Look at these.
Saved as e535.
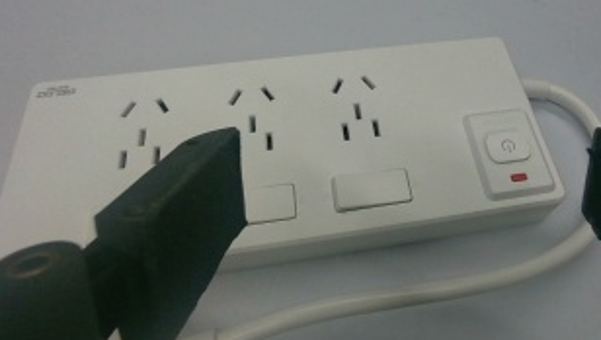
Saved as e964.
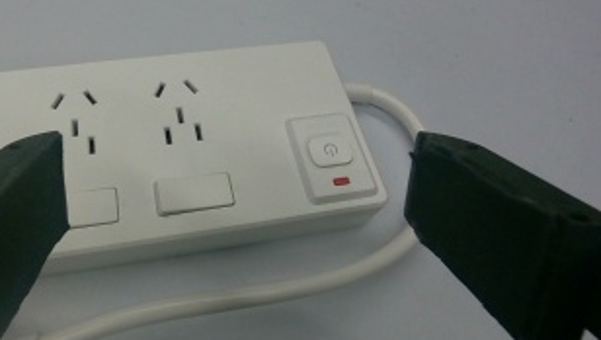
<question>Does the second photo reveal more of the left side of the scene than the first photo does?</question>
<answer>no</answer>
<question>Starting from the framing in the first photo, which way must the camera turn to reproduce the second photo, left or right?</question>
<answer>right</answer>
